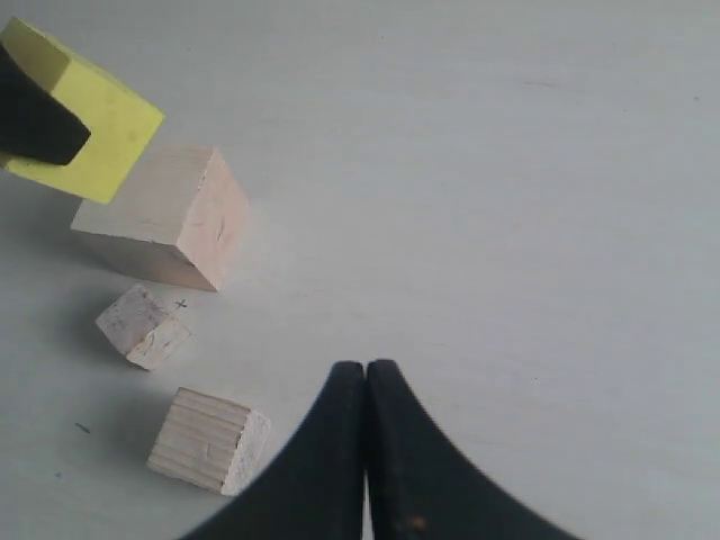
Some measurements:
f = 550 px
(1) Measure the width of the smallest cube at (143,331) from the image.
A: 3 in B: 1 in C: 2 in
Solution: C
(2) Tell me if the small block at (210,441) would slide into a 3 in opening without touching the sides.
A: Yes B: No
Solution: A
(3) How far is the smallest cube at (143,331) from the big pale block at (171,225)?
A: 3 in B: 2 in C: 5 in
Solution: A
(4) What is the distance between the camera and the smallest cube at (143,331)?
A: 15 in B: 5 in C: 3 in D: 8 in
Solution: A
